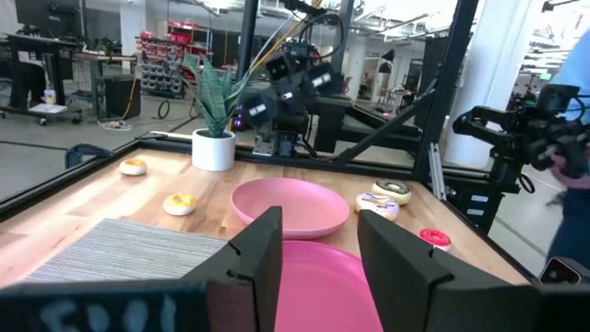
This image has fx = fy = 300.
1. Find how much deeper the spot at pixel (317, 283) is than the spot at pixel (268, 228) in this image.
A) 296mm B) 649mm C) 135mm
A
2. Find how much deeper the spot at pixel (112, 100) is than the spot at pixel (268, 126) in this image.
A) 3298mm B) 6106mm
A
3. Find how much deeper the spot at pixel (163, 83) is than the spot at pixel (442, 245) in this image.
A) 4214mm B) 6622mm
A
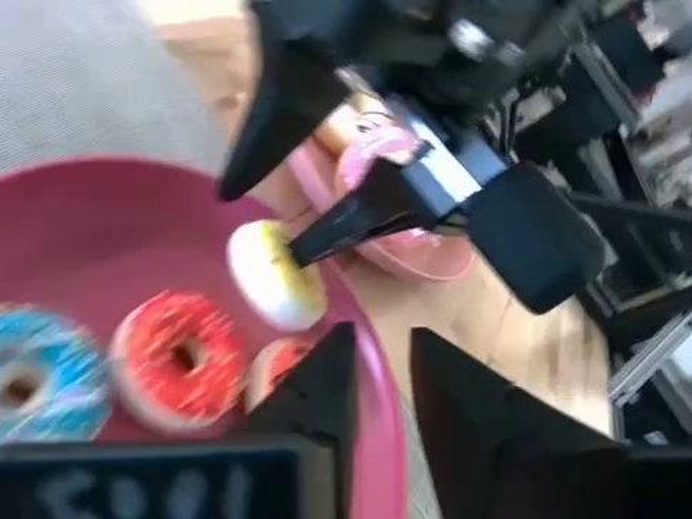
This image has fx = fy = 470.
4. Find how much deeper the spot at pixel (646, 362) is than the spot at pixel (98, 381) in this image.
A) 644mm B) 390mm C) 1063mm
B
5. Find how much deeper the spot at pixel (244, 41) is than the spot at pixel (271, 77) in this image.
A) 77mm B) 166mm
B
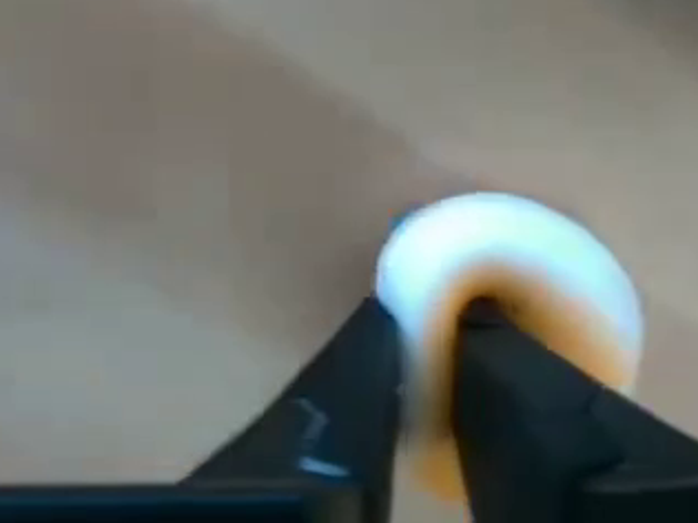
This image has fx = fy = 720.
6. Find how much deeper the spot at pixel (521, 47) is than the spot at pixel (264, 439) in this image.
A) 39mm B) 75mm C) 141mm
A
